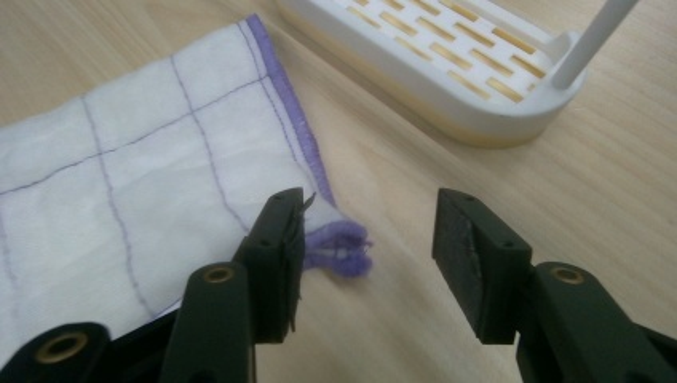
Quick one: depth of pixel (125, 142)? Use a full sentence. The depth of pixel (125, 142) is 16.7 cm.
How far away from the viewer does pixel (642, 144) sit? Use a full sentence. The range from the camera to pixel (642, 144) is 15.0 cm.
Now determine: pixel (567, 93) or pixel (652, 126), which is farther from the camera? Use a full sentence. From the camera's viewpoint, the farther of pixel (567, 93) and pixel (652, 126) is pixel (652, 126).
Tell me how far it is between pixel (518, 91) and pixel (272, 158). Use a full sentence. Measured point to point, pixel (518, 91) and pixel (272, 158) are 11.1 cm apart.
